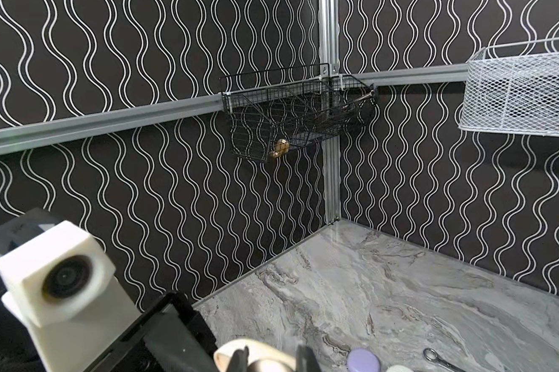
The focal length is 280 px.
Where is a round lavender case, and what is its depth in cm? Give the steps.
Position in the image: (363, 362)
Endpoints: (347, 365), (379, 365)
Span in pixels = 379 - 347 = 32 px
Physical span ≈ 4.9 cm
Depth = focal length * physical span / span in pixels = 280 * 4.9 / 32 = 42.9 cm
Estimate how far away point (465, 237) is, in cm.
67.4
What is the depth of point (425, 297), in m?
0.575
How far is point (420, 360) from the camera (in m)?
0.455
